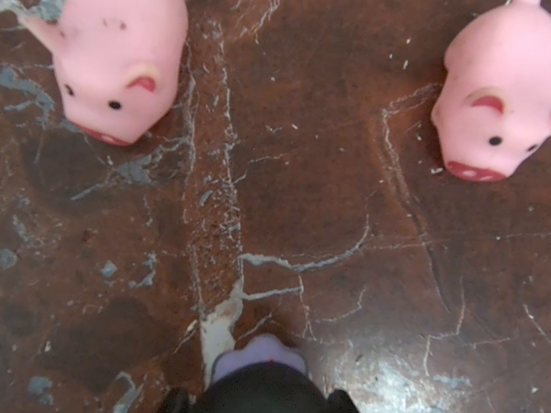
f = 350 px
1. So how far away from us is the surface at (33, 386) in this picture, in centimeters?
About 10.3 cm.
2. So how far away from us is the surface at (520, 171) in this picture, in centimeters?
I'd say 12.5 cm.
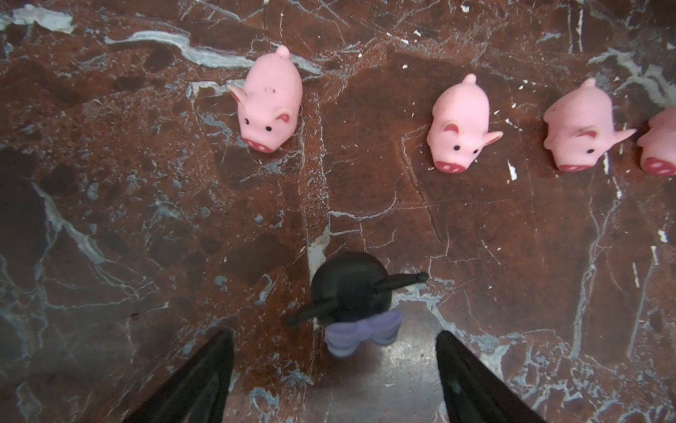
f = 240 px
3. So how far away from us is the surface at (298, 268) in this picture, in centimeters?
About 13.7 cm.
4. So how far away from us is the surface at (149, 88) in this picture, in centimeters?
I'd say 13.9 cm.
